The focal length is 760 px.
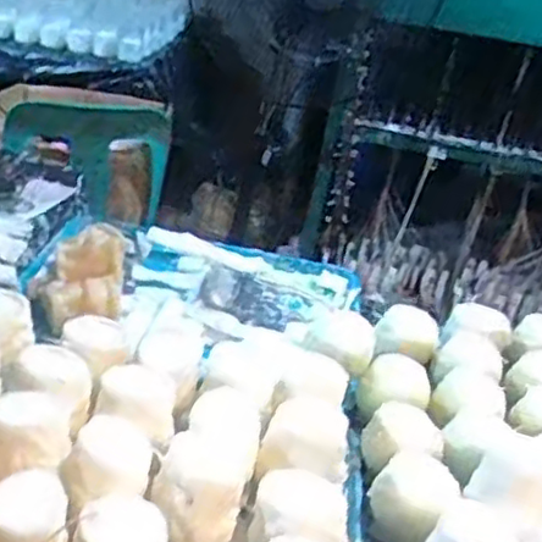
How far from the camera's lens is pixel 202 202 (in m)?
2.203

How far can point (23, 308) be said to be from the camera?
740mm

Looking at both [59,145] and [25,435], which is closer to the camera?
[25,435]

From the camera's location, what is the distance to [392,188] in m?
2.249

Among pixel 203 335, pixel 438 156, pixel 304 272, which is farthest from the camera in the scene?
pixel 438 156

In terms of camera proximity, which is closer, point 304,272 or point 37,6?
point 304,272

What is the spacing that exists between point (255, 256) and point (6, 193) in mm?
367

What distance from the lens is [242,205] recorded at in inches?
89.47

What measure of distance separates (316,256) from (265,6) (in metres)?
0.798

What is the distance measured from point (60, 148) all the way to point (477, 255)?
55.17 inches

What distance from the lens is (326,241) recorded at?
2.230 meters

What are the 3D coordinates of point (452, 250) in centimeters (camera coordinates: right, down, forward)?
(54.6, -5.9, 241.8)

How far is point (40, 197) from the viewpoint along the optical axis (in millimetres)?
1074

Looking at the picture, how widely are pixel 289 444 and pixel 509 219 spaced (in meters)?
1.847

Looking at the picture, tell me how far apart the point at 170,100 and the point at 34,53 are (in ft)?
1.194

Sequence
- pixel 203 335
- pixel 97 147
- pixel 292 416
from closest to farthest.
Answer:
pixel 292 416, pixel 203 335, pixel 97 147

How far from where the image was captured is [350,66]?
197.7cm

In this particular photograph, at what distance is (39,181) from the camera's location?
3.606 feet

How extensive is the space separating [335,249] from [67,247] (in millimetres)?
1429

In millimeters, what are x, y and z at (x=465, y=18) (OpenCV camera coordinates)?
(457, -599, 1916)

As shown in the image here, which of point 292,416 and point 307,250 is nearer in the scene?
point 292,416

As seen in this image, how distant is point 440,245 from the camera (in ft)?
7.845

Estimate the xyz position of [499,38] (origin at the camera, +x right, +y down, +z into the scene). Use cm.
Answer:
(57.6, -59.1, 205.9)
